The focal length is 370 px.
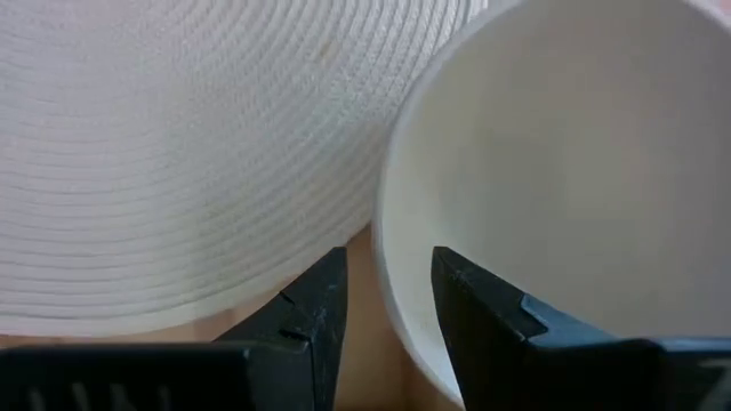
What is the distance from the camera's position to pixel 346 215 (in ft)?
0.585

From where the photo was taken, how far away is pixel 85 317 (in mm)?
164

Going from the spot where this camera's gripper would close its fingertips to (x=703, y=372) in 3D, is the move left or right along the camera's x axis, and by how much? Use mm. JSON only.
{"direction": "right", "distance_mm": 22}

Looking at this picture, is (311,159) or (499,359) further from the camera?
(311,159)

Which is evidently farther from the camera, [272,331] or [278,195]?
[278,195]

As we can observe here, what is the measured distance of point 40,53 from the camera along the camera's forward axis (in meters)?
0.151

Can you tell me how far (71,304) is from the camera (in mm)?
162

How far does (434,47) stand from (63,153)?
0.561 ft

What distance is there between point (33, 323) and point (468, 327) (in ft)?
0.617

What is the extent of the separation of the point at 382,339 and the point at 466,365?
0.112 meters

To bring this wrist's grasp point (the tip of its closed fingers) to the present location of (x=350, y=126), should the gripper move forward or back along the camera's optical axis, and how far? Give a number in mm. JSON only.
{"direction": "forward", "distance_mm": 65}

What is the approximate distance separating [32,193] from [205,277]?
0.079 meters

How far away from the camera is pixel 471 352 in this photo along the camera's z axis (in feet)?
0.258

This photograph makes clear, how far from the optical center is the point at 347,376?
0.188 meters

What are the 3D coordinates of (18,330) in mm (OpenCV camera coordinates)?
(-151, 54, 160)

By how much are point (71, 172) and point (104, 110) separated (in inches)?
1.20

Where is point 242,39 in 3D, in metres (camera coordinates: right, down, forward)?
(-0.054, -0.074, 0.162)

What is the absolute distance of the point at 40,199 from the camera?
0.513 ft

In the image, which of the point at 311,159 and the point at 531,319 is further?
the point at 311,159

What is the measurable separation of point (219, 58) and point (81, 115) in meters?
0.063

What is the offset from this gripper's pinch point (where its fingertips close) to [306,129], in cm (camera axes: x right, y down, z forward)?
(-3.8, -5.4, 6.2)

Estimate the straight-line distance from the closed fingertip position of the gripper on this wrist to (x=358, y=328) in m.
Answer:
0.089

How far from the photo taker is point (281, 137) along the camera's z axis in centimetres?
17.0

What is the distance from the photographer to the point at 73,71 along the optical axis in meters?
0.154

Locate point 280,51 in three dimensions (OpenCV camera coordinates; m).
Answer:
(-0.038, -0.069, 0.165)
